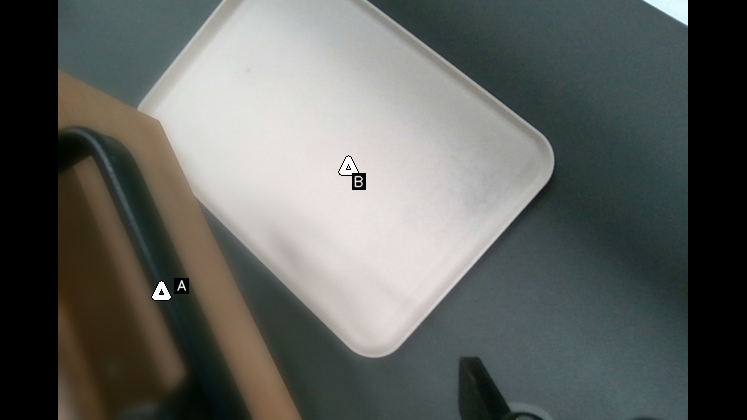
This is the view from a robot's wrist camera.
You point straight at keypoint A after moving 2.0in left and 1.5in up.
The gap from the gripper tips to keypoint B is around 10.9in.
